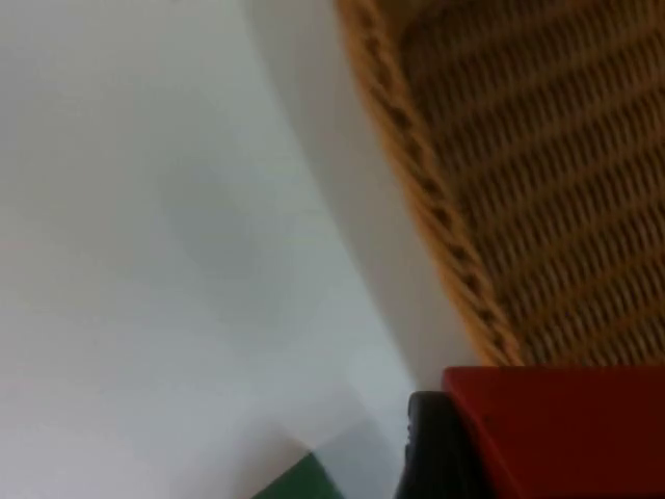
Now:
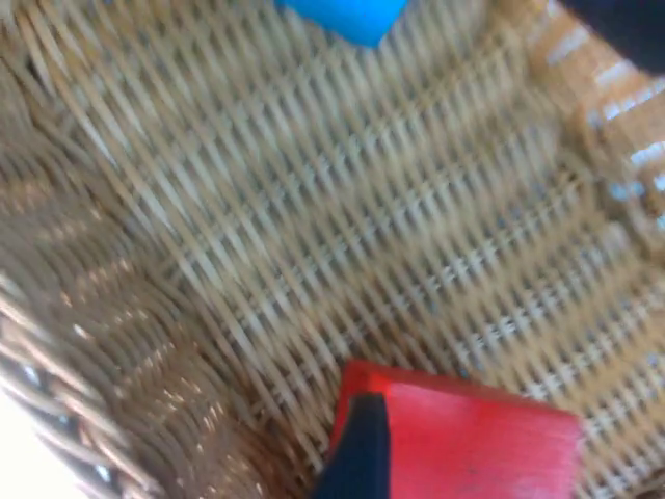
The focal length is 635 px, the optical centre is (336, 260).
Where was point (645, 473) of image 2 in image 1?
out of view
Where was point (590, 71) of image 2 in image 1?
out of view
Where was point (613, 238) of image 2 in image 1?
out of view
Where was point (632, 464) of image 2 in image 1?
out of view
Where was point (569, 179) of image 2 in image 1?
out of view
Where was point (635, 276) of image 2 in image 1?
out of view
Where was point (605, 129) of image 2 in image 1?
out of view
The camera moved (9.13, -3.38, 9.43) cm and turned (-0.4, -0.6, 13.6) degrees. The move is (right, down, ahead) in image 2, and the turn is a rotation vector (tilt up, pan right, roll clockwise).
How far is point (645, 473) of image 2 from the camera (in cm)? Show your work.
Match in image 1: out of view, so can't triangulate
Depth ≈ 21.4 cm
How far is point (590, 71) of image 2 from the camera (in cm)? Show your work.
Match in image 1: out of view, so can't triangulate
Depth ≈ 19.8 cm
